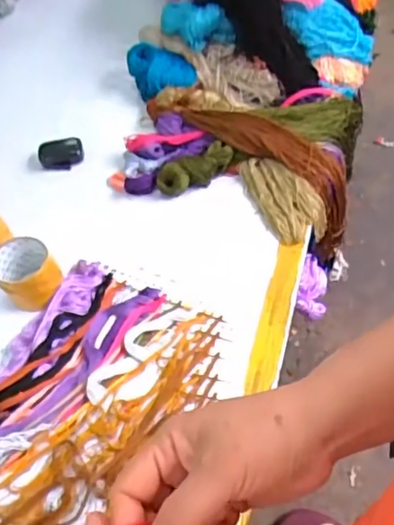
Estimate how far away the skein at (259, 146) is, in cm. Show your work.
Edges: (180, 108), (330, 258)
Real size ≈ 38.0 cm
Size in pixels = √((330 − 180)² + (258 − 108)²) = 212 px
Focal length ≈ 560 px
Depth = focal length × real size / size in pixels = 560 × 38.0 / 212 = 100.4 cm
